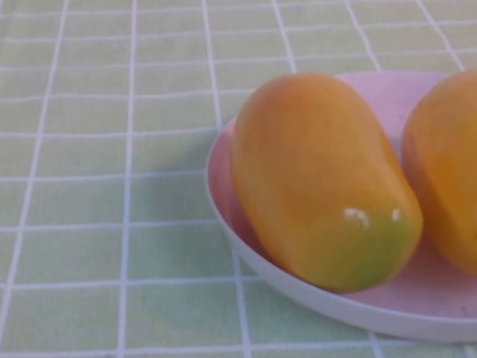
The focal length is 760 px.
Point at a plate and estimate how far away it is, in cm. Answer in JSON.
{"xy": [431, 301], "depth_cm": 30.1}
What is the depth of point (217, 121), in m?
0.415
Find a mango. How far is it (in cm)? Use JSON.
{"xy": [325, 196], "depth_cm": 27.1}
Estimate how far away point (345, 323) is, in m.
0.288
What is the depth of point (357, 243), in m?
0.266
